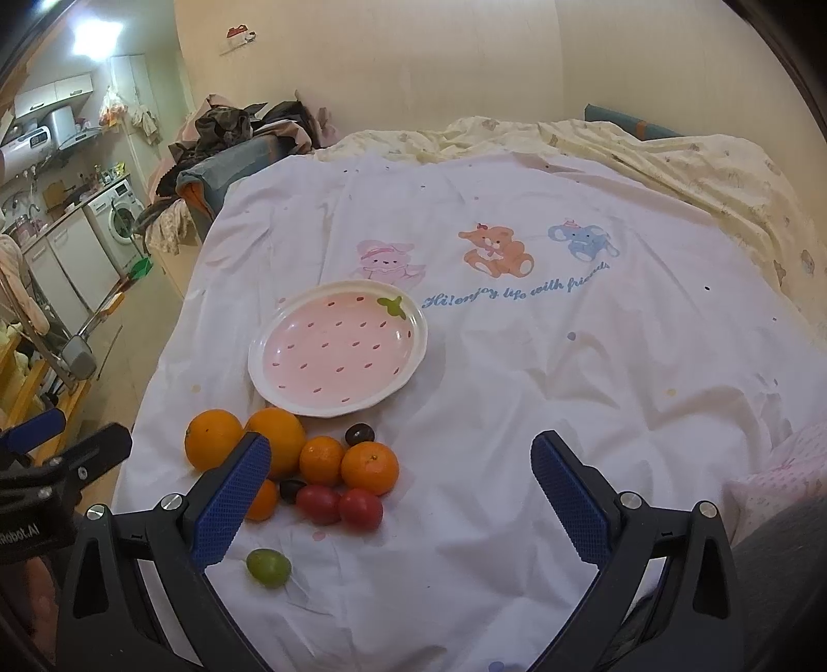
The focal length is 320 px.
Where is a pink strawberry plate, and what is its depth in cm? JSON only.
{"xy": [340, 346], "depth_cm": 36.0}
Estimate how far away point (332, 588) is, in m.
0.165
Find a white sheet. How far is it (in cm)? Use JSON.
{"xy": [670, 367], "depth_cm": 24.9}
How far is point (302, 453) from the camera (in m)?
0.235
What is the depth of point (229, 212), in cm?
53.3
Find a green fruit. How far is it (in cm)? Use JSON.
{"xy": [268, 565], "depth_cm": 16.2}
